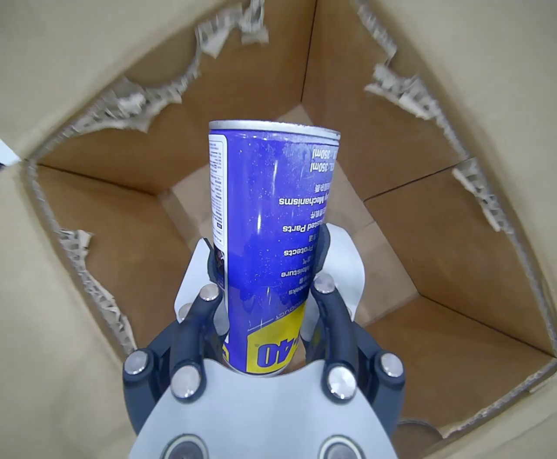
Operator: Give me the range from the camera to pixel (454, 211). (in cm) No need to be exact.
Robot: Pixel (454, 211) sits about 13 cm away.
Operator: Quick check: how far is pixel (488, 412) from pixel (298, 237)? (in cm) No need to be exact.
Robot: Looks like 17 cm.
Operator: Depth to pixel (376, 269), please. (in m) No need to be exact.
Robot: Depth: 0.27 m.
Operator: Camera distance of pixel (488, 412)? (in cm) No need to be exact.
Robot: Its depth is about 12 cm.
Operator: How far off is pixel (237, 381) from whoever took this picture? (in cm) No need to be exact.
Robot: Roughly 6 cm from the viewpoint.
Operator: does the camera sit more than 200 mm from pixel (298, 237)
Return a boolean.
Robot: false
